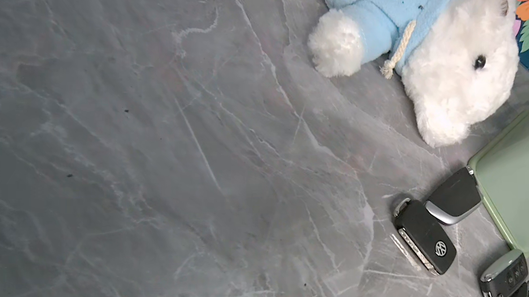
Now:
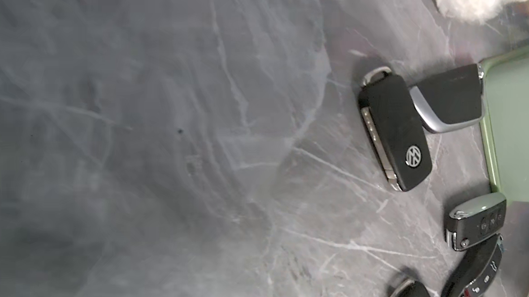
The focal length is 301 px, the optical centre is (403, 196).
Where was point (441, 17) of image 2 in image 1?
[432, 148]
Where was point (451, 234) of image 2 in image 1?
[487, 294]
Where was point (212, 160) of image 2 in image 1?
[323, 295]
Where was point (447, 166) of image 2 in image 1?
[468, 243]
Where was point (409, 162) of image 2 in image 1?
[439, 253]
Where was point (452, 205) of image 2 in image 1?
[480, 271]
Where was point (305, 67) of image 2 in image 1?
[359, 219]
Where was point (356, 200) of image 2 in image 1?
[410, 292]
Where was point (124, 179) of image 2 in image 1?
out of view
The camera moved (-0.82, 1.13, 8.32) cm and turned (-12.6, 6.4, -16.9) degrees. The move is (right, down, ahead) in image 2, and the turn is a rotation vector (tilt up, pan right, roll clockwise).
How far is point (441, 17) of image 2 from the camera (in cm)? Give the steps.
In image 1: (432, 148)
Lens distortion: small, but non-square pixels can throw off triangulation
Depth ≈ 21.4 cm
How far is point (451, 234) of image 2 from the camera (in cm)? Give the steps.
In image 1: (487, 294)
Lens distortion: small, but non-square pixels can throw off triangulation
Depth ≈ 22.5 cm
